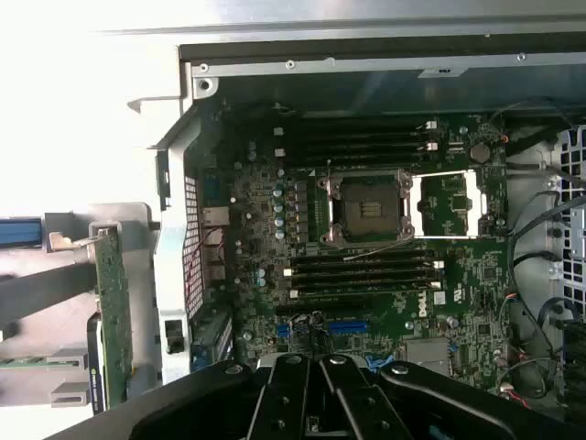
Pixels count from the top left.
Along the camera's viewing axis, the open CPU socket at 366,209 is three hundred fifty-nine millimetres out.
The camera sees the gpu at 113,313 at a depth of three hundred eleven millimetres.
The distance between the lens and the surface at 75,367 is three hundred fifty-three millimetres.
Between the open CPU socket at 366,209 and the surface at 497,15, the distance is one hundred ninety-two millimetres.
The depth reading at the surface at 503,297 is three hundred seventy millimetres.
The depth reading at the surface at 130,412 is seventy-nine millimetres.
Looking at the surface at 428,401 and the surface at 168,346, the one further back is the surface at 168,346.
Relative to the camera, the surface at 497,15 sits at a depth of two hundred eighty-five millimetres.
